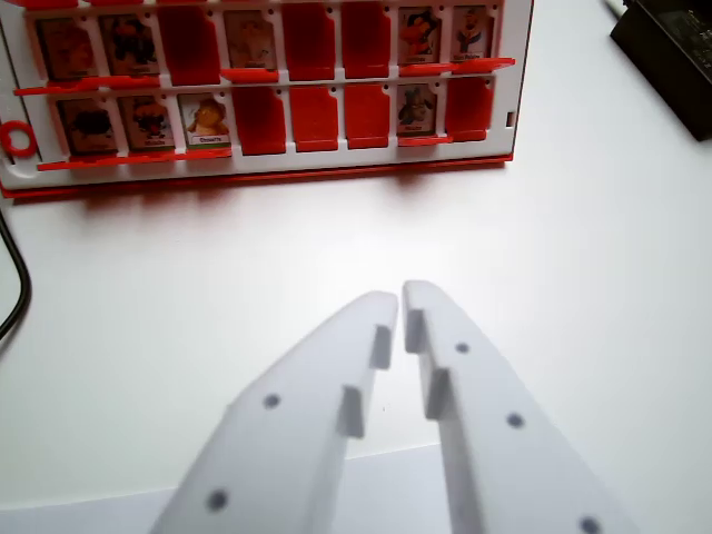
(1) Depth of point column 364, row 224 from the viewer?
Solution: around 0.236m
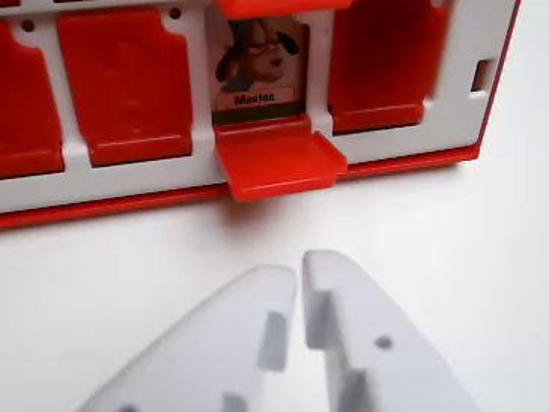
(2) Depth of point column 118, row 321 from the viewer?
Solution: around 0.137m
